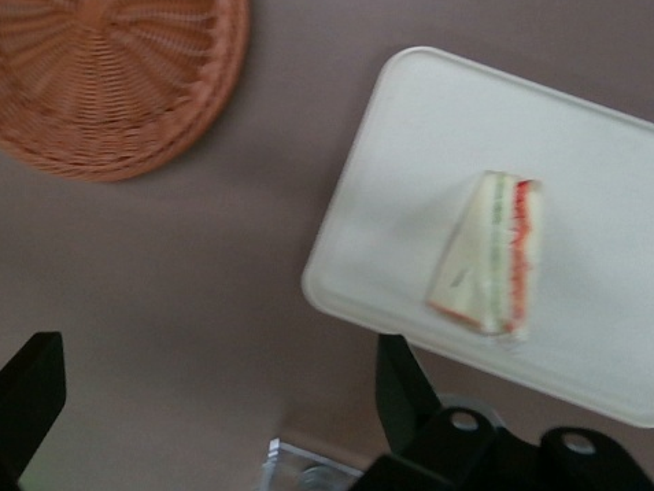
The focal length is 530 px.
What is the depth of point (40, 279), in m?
0.565
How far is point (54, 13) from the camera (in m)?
0.490
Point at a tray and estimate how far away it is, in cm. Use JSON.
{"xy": [630, 178], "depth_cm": 45.8}
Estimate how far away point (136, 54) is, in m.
0.486
